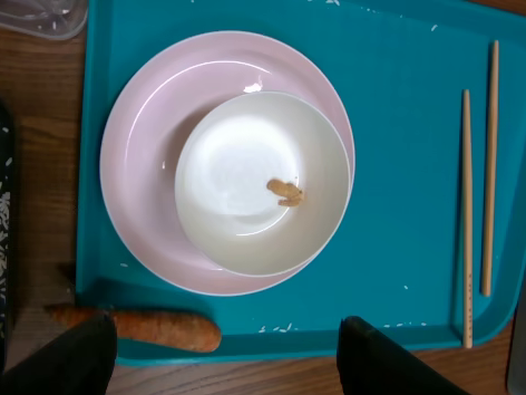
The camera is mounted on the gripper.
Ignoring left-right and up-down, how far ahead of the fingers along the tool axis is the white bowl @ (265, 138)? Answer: 193 millimetres.
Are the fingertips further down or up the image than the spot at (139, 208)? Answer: Down.
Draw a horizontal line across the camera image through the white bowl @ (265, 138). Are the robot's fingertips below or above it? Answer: Below.
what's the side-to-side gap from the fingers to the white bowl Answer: Right by 28 millimetres.
